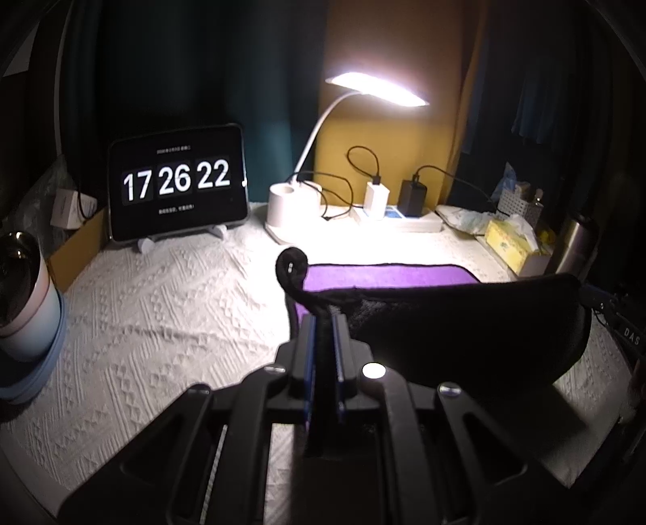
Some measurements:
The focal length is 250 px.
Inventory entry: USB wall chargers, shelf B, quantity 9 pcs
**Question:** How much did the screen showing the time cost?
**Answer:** I can't tell its price from the photo.

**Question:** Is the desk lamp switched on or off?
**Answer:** Switched on

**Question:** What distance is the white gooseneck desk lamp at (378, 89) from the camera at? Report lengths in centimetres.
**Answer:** The distance between the camera and the white gooseneck desk lamp at (378, 89) comes out to 22.7 centimeters.

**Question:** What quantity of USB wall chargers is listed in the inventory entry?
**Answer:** 9 pcs

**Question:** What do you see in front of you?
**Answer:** A table with a white textured cloth holds a screen showing the time, a desk lamp, plugged-in chargers, stacked bowls and a black and purple fabric item near my gripper, with curtains behind.

